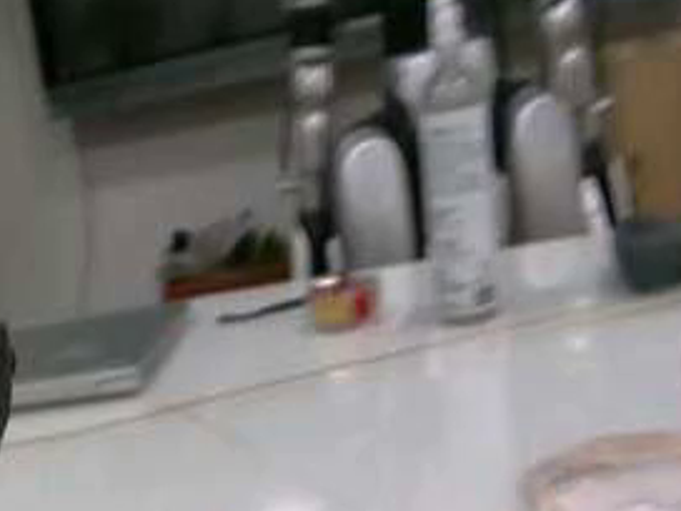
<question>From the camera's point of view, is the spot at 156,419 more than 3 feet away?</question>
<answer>No.</answer>
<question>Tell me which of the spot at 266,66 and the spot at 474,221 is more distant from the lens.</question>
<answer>spot at 266,66</answer>
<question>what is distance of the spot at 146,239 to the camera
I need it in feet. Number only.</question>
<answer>8.4</answer>
